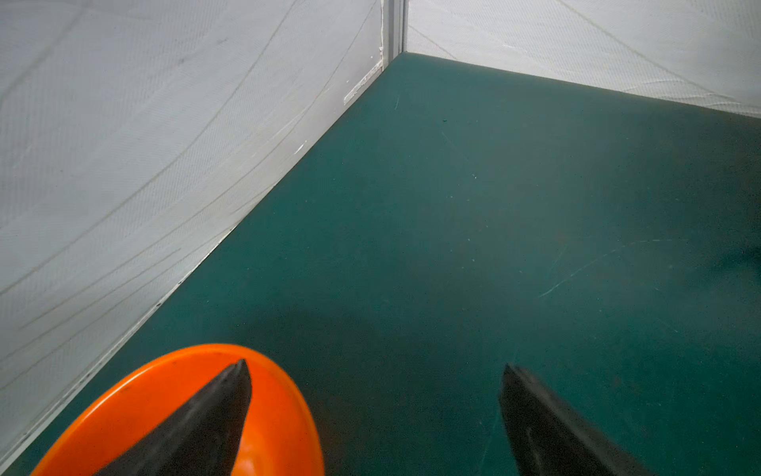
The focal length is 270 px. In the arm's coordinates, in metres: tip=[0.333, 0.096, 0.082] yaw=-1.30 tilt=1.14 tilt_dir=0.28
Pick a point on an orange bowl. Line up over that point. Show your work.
Orange bowl: at (144, 391)
Where the gripper would land: (380, 410)
Error right in the picture: about -0.105 m
Error up in the picture: about 0.002 m
Picture right, in the arm's axes = (cos(yaw), sin(yaw)) = (cos(-1.30), sin(-1.30)) = (0.267, -0.964)
Picture up, in the arm's axes = (-sin(yaw), cos(yaw)) = (0.964, 0.267)
Move = error right * picture right + error up * picture up = -0.105 * (0.267, -0.964) + 0.002 * (0.964, 0.267) = (-0.026, 0.102) m
Target = tip + move = (0.333, 0.096) + (-0.026, 0.102) = (0.307, 0.198) m
Length of the move = sqrt((-0.026)^2 + 0.102^2) = 0.105 m
Lined up already (within 0.02 m)? 0.105 >= 0.02, so no
